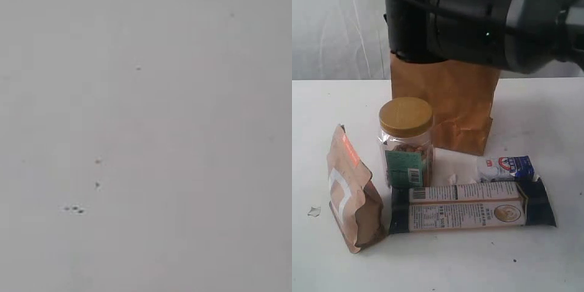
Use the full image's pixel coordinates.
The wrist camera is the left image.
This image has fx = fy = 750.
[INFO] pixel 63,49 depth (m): 0.43
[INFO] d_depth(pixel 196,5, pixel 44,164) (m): 0.07
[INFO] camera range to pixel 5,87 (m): 0.41
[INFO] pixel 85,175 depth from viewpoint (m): 0.35
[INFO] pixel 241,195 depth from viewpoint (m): 0.32
